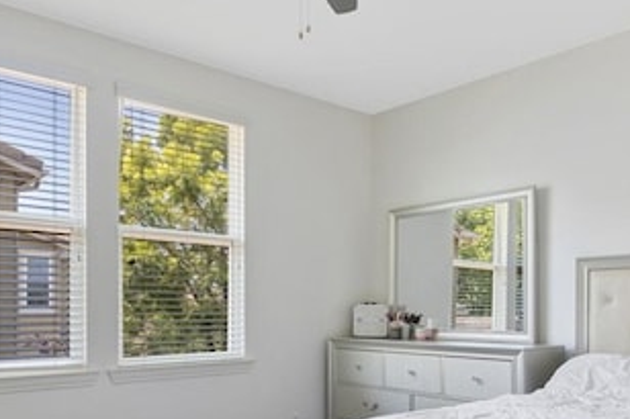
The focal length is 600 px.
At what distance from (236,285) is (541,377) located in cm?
184

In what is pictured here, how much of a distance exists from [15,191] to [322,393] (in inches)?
91.9

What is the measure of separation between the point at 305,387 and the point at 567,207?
1.98 meters

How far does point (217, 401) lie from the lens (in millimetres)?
3493

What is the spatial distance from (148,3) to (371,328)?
7.91ft

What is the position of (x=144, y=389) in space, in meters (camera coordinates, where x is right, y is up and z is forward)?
(-0.95, -1.01, 3.20)

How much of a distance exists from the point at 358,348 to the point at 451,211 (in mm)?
1073

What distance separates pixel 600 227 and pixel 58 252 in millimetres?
2846

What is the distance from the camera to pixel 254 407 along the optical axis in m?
3.66

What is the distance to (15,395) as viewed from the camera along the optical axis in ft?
9.06

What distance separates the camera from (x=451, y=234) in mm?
3918

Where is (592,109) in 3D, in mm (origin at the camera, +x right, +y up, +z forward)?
(1481, 516, 3363)

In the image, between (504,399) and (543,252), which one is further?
(543,252)

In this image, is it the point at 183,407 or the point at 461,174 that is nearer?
the point at 183,407

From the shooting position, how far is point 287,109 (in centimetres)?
412

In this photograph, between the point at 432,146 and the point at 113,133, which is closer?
the point at 113,133

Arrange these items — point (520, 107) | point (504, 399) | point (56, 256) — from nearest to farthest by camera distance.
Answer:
point (504, 399) < point (56, 256) < point (520, 107)

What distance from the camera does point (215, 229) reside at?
3691 mm

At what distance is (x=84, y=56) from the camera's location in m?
3.24

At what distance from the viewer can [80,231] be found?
3.09 meters

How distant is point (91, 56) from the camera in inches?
128

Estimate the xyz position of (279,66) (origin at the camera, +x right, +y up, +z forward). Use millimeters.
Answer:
(-220, 837, 3731)

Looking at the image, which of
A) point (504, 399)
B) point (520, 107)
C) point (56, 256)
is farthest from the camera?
point (520, 107)
